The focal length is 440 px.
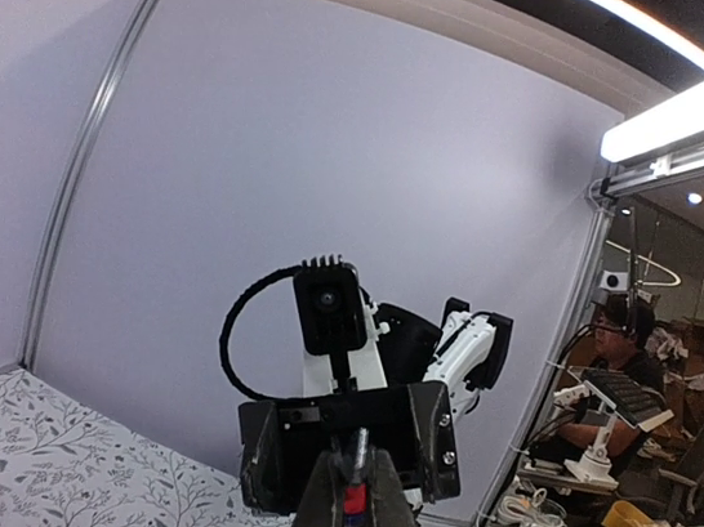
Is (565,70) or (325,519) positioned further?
(565,70)

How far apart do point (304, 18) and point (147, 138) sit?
1.288 ft

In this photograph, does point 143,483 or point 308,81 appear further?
point 308,81

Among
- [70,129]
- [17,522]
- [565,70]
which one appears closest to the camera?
[17,522]

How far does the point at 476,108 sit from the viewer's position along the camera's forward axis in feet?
2.549

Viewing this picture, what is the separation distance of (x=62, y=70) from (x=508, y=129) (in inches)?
33.45

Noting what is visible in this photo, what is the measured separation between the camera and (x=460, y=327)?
0.512m

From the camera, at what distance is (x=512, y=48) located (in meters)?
2.322

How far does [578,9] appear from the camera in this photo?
2180 millimetres

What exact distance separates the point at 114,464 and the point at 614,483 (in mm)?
1384

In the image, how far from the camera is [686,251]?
3.541 meters

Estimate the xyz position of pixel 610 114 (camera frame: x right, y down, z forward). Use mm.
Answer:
(543, -308, 777)

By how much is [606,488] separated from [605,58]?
2.393 m

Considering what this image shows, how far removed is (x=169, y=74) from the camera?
2.558ft

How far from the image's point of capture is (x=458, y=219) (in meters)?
0.779

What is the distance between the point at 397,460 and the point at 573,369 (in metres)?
0.629

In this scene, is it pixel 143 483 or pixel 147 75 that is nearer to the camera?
pixel 143 483

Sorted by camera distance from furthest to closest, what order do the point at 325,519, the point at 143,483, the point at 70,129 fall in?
1. the point at 70,129
2. the point at 143,483
3. the point at 325,519

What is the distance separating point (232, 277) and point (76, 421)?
403mm

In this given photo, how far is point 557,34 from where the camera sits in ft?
7.171

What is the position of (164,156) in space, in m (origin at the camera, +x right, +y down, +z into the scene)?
(-0.363, -0.204, 0.780)

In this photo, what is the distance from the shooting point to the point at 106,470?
570 mm

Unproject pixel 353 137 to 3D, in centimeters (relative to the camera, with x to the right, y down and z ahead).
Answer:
(0.4, -23.0, 77.8)
